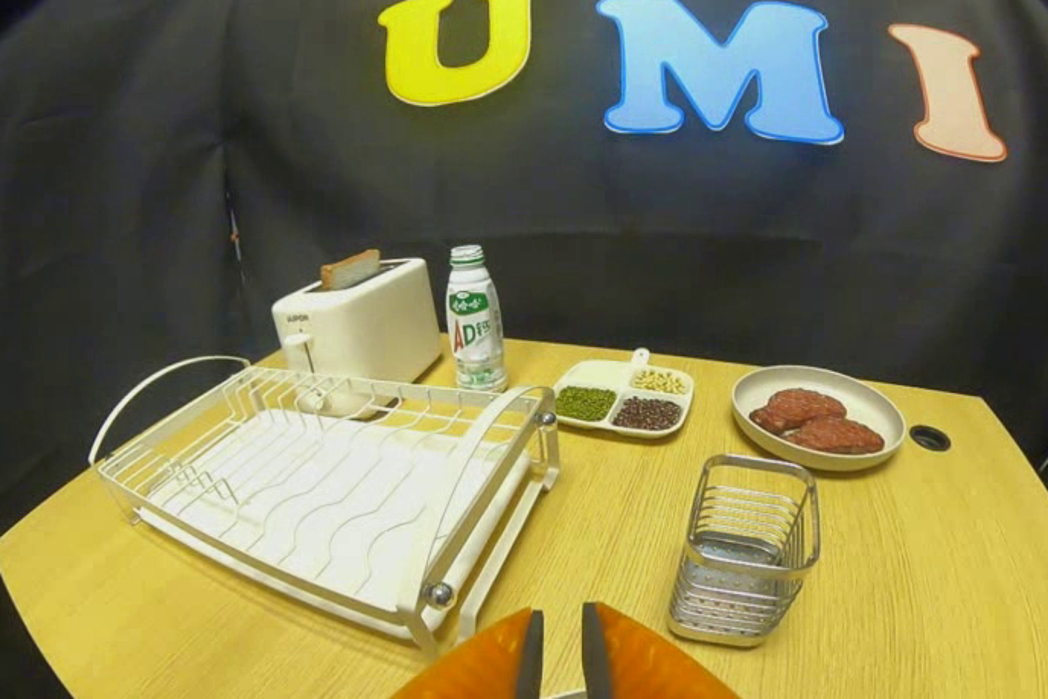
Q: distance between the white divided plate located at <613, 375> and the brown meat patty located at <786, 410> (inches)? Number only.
8.7
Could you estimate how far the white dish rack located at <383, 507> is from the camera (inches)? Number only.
15.7
